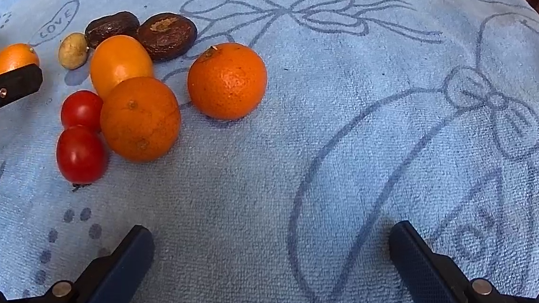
1. What's the camera depth reading for the small orange @ <229, 75>? Use a full sentence.
The camera's distance to the small orange @ <229, 75> comes out to 4.9 inches.
2. Not the length, the width: how wide is the small orange @ <229, 75>? Use a full sentence.
Edge to edge, the small orange @ <229, 75> spans 1.5 inches.
3. So how far is the larger orange @ <119, 58> from the small orange @ <229, 75>? Use a full sentence.
distance from the larger orange @ <119, 58> to the small orange @ <229, 75> is roughly 2.6 inches
4. Please tell me the depth of the larger orange @ <119, 58> as seen from the camera. Use a full sentence.
Relative to the camera, the larger orange @ <119, 58> sits at a depth of 5.3 inches.
